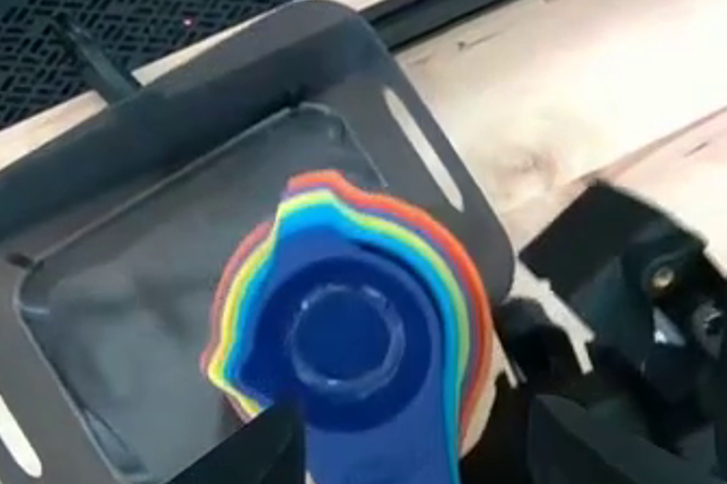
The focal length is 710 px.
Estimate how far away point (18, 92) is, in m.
0.596
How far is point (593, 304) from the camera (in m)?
0.167
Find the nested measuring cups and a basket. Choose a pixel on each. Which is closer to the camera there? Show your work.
Nested measuring cups: pixel (356, 333), depth ≈ 19.0 cm
Basket: pixel (87, 322), depth ≈ 32.3 cm
Depths: 19.0 < 32.3
Answer: nested measuring cups
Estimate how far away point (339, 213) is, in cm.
18.4
